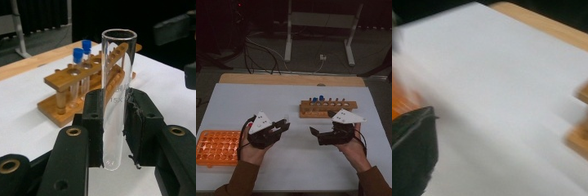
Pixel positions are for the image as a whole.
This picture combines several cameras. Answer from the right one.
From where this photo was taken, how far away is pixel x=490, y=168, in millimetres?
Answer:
265
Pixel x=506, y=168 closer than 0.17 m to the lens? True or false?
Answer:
False
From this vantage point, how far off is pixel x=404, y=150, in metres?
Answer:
0.071
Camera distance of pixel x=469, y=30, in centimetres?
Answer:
51.2
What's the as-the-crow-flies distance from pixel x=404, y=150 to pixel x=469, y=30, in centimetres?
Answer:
46.8
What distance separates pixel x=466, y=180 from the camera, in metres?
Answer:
0.258
